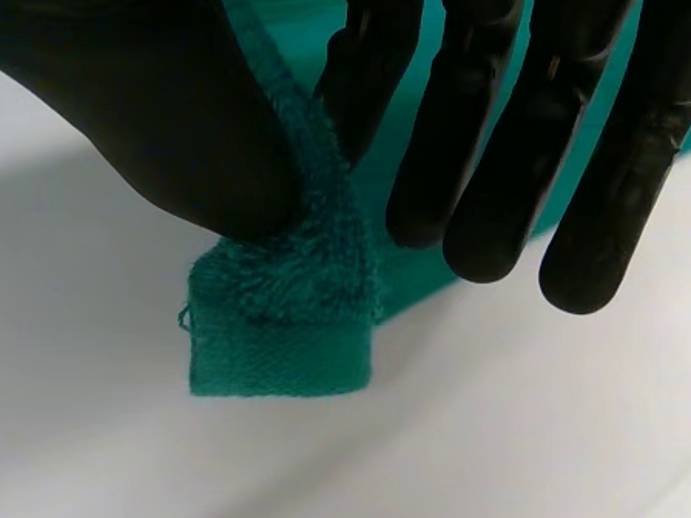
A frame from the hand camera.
Estimate depth: the point at (60, 344). (Unit: centimeters) Digits only.
17.7
How far off is the point at (321, 30) from whoever took this picture, in centimeters? Digits only.
21.6
Estimate the distance from the camera to the point at (522, 489). (Unit: centimeters) Digits only.
22.3
For the point at (569, 339) and the point at (14, 248), which is farther from the camera?
point at (569, 339)
How far from the point at (569, 339) is the point at (14, 248), in centimeters? Digits only.
19.5
please estimate depth for the point at (600, 370)
(Unit: centimeters) Digits only.
24.0
How far back from the lens is the point at (394, 282), in centimeters? Digits only.
21.8
For the log: distance between the point at (60, 344) and the point at (600, 370), in centimeters? Digits only.
19.7
